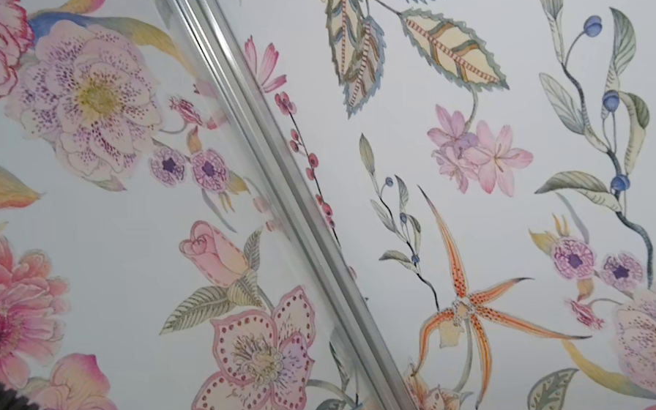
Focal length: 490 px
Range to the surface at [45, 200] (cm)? ~46.7 centimetres
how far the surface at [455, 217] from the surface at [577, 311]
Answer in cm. ~13.7 centimetres
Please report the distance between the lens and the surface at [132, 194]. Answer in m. ~0.506 metres
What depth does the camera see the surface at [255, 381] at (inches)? ~21.1 inches
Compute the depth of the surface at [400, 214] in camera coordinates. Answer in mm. ~503 millimetres
